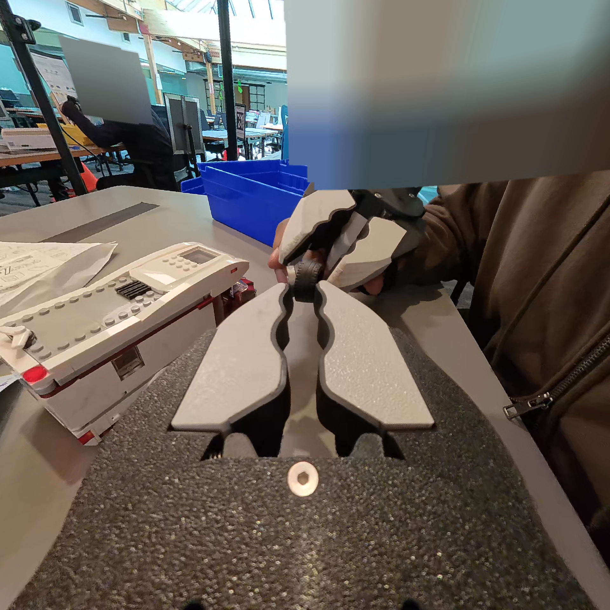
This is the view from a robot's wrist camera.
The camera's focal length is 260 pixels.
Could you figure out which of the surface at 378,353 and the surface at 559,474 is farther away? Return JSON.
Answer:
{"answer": "surface at 559,474"}
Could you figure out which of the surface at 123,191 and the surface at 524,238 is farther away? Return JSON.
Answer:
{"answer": "surface at 123,191"}
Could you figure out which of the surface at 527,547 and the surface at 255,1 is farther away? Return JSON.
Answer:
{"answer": "surface at 255,1"}
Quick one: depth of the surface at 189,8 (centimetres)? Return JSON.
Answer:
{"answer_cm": 473.6}
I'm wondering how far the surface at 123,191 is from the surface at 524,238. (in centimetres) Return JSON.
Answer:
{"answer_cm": 80.3}
